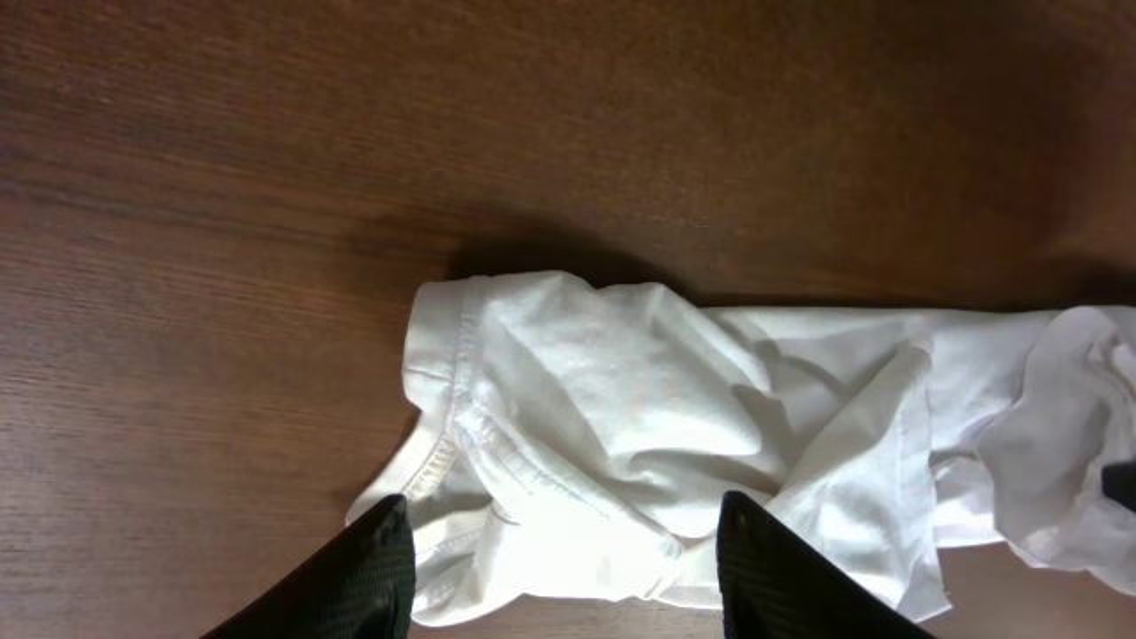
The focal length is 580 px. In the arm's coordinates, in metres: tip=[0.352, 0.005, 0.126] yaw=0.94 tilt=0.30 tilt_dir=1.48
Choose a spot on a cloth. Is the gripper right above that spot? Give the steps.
Cloth: at (616, 405)
Going straight down, the gripper lands at: (485, 331)
Error right in the image ≈ 0.048 m
Error up in the image ≈ -0.033 m
Image right, in the arm's axes = (cos(yaw), sin(yaw)) = (cos(0.94), sin(0.94)) = (0.590, 0.808)
Image up, in the arm's axes = (-sin(yaw), cos(yaw)) = (-0.808, 0.590)
Move = error right × image right + error up × image up = 0.048 × (0.590, 0.808) + (-0.033) × (-0.808, 0.590) = (0.055, 0.019) m
Target = tip + move = (0.352, 0.005) + (0.055, 0.019) = (0.407, 0.024) m
Distance to move = √(0.055² + 0.019²) = 0.058 m
Lined up (within 0.02 m)? 0.058 ≥ 0.02, so no
